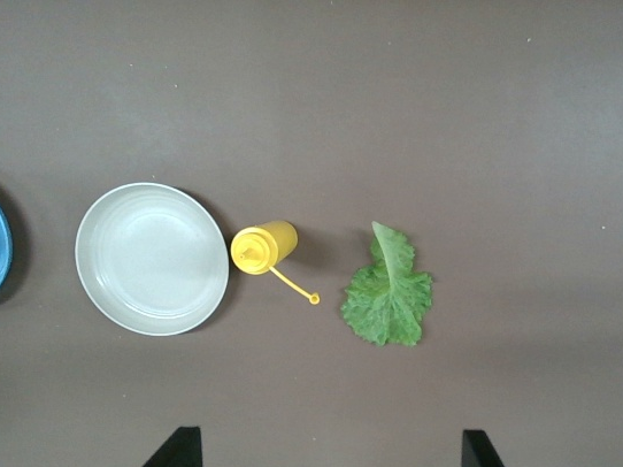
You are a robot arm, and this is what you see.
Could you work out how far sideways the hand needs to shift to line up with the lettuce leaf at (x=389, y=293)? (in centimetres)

From here, 4.6 cm right.

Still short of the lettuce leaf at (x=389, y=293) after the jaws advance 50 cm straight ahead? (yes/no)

no

